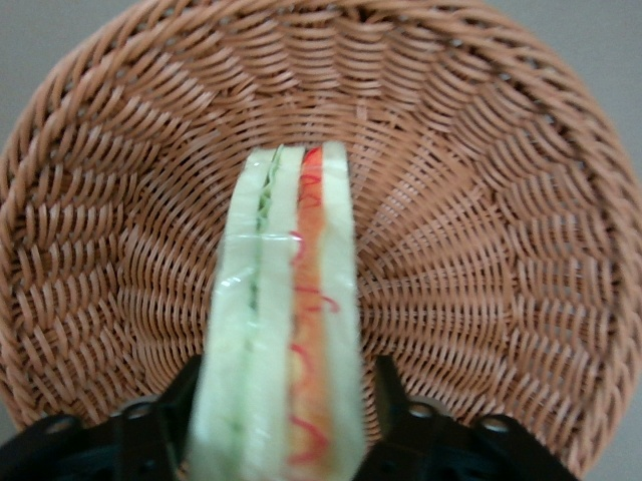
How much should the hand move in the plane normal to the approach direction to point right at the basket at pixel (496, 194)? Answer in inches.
3.9 to the right, 2.8 up

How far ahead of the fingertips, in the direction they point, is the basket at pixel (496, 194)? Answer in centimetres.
4.5

